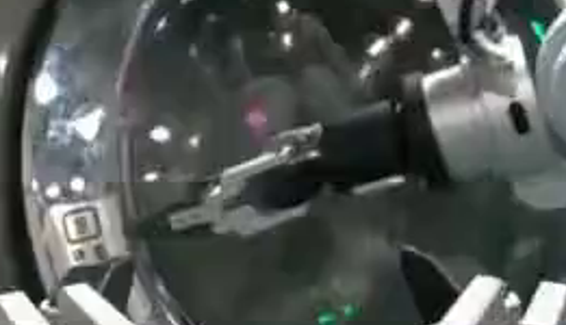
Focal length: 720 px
[INFO] true distance the point at (352,79) to the point at (423,228): 0.141 m
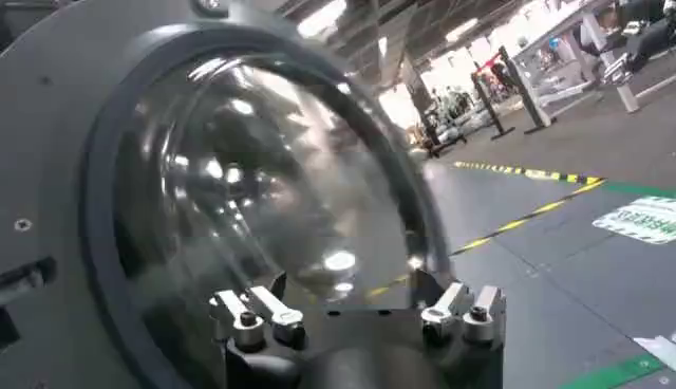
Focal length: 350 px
[INFO] true distance the point at (527,348) to the point at (570,261): 0.393 m
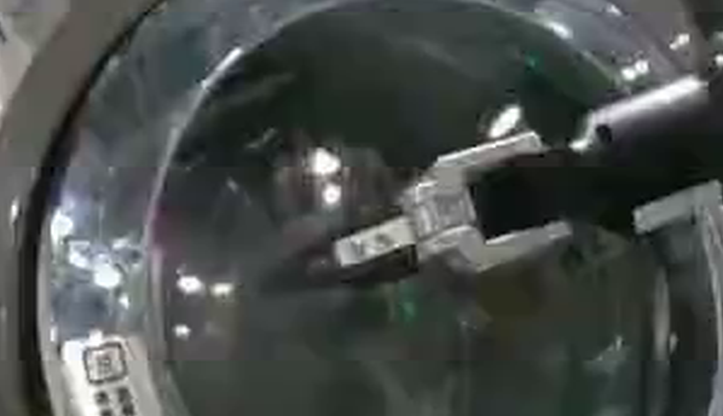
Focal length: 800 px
[INFO] true distance the point at (450,380) to the point at (1,209): 0.348 m
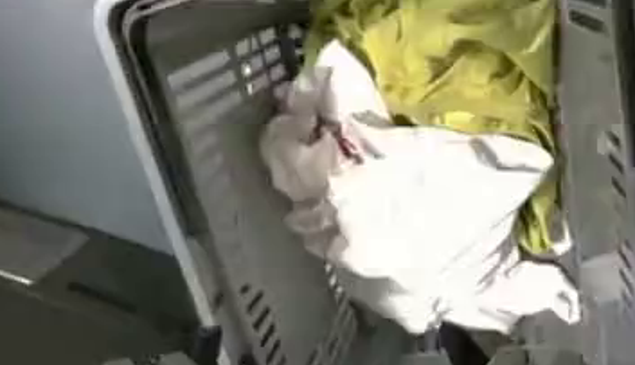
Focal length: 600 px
[INFO] true distance the point at (312,292) to the point at (393,346): 0.133 m
